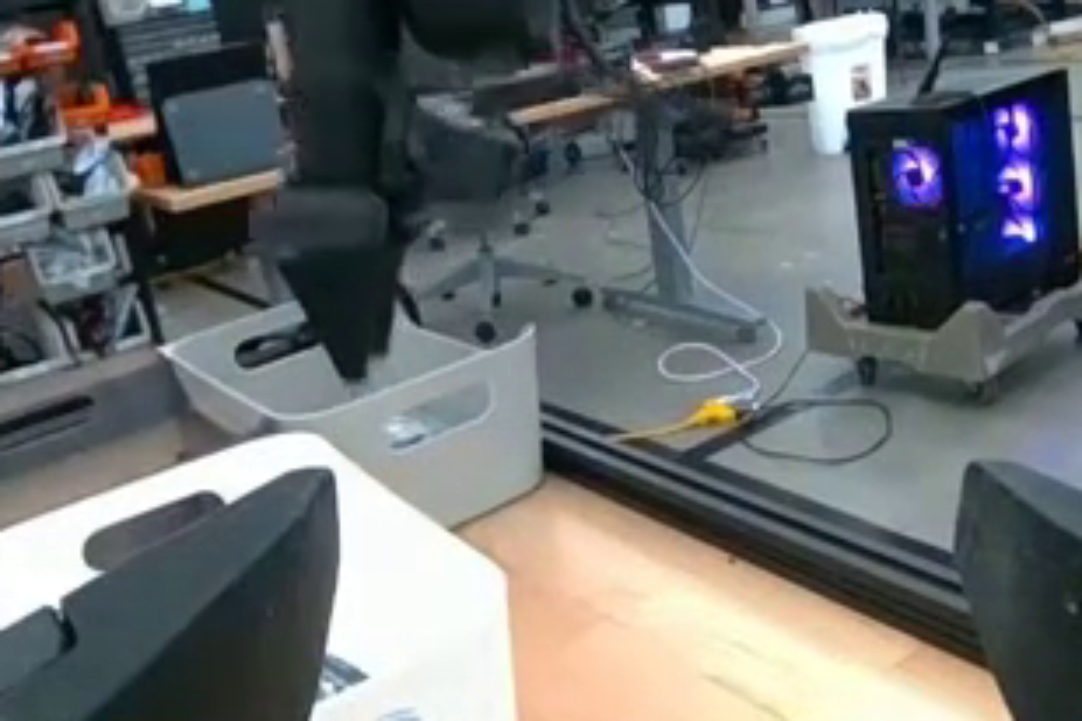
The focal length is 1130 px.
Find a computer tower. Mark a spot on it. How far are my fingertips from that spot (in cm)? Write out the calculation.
Where the fingertips would meet: at (645, 503), depth ~ 10.9 cm
Computer tower: at (961, 155), depth ~ 247.5 cm
Forward = object depth - fingertip depth = 247.5 - 10.9 = 236.6 cm
Right of the fingertips ~ 92.4 cm
Down from the fingertips ~ -36.0 cm
Straight-line distance = sqrt(forward**2 + right**2 + down**2) = sqrt(236.6**2 + 92.4**2 + (-36.0)**2) = 256.5 cm
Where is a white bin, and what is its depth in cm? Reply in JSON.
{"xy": [845, 40], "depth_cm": 394.8}
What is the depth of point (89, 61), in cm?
222.9
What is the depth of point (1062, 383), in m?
2.401
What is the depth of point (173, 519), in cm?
44.9
